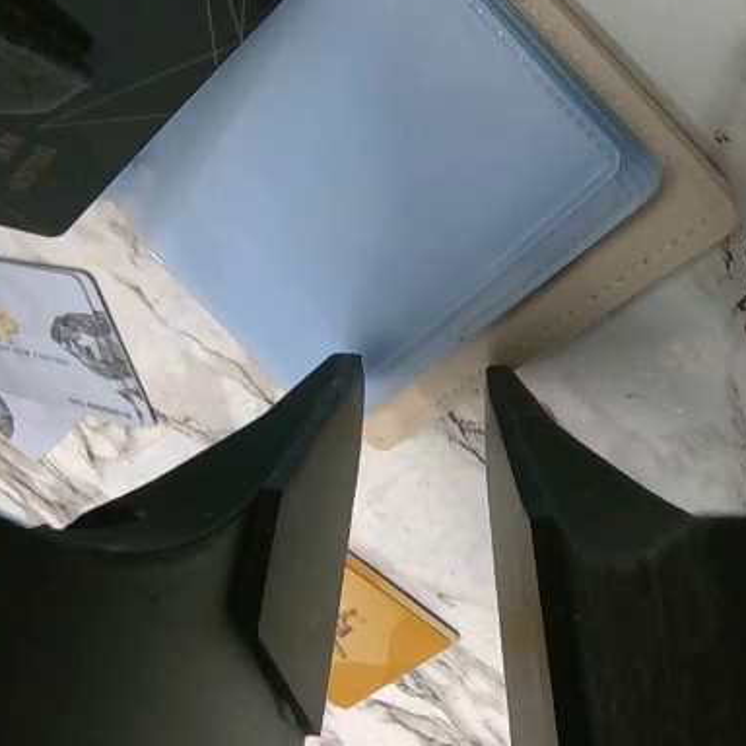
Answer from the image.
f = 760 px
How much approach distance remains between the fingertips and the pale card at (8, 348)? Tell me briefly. Looks like 2.1 in.
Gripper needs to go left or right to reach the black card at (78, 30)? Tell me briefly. Left, judging by the image.
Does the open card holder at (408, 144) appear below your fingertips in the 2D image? Nope.
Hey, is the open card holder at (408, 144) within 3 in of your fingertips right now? yep
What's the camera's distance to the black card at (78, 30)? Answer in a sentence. That's 4.5 in.
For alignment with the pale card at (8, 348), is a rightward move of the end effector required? nope
